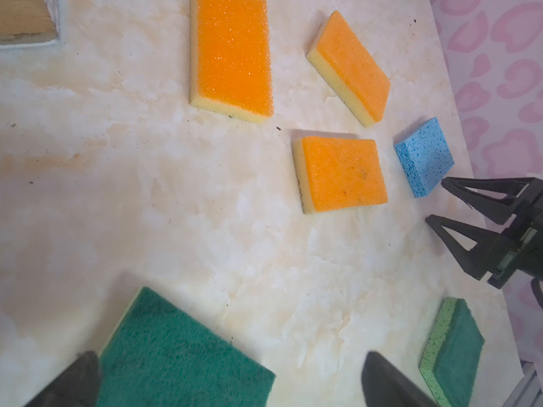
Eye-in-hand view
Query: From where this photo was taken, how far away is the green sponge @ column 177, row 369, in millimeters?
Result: roughly 155 millimeters
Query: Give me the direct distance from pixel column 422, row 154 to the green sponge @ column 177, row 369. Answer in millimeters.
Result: roughly 401 millimeters
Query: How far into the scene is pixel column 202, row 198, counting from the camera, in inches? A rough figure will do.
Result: roughly 8 inches
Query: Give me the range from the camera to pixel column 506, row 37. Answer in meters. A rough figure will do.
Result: roughly 0.58 meters
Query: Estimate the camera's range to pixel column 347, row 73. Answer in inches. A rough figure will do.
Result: roughly 13 inches
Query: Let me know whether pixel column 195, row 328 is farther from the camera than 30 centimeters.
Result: no
